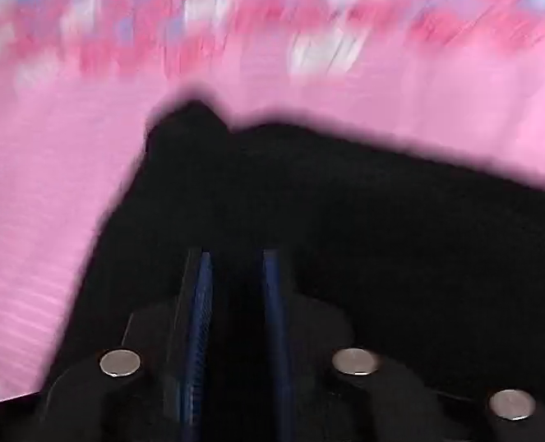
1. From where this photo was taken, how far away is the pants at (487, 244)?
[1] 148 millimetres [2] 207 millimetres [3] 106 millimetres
1
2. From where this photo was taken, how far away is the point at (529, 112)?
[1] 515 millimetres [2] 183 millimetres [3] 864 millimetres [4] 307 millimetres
2
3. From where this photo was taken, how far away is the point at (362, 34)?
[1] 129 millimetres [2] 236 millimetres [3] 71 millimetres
2
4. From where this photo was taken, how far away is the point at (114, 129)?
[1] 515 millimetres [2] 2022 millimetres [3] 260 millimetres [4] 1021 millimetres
3
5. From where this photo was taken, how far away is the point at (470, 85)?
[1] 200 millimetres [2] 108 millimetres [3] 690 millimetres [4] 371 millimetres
1
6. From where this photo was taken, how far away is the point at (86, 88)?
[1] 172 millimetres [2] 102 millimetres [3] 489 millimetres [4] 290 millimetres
4
